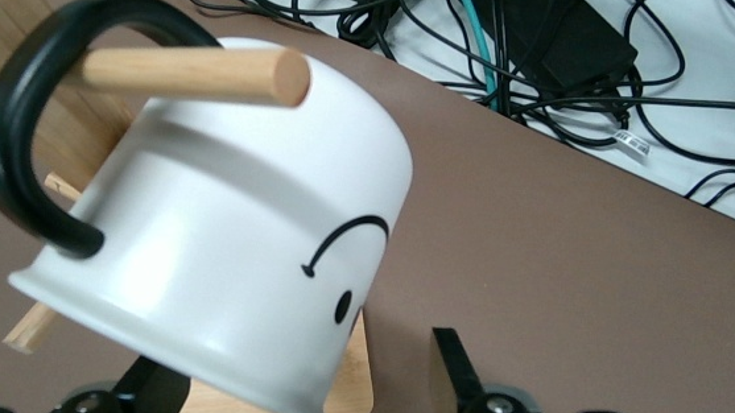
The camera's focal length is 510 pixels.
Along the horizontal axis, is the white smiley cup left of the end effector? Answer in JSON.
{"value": true}

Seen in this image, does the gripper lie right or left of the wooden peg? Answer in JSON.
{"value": "right"}

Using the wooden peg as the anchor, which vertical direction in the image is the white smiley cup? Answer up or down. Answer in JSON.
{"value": "down"}

